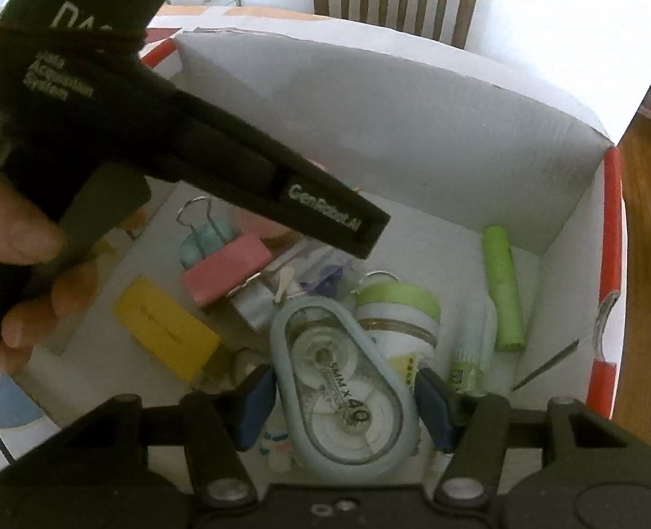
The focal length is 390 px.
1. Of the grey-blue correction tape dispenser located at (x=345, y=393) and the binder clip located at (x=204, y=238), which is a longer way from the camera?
The binder clip.
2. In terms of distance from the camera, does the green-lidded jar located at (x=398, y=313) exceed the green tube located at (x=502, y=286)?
No.
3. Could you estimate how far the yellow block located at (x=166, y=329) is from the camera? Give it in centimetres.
Approx. 19.5 centimetres.
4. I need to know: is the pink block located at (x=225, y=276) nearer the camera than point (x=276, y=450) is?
No.
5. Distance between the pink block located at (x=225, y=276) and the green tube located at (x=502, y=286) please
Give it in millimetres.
Approx. 159 millimetres.
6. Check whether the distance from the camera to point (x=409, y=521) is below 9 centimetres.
Yes.
